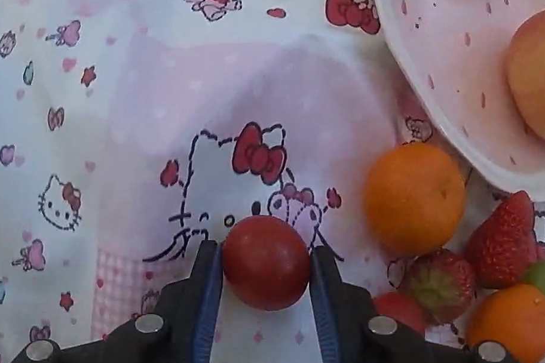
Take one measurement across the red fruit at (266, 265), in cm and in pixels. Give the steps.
Actual size: about 3.3 cm
Edge pixels: (261, 215), (271, 311)
Size in pixels = sqrt((271 - 261)^2 + (311 - 215)^2) = 97 px
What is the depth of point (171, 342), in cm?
7.5
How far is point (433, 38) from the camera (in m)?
0.175
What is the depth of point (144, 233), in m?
0.117
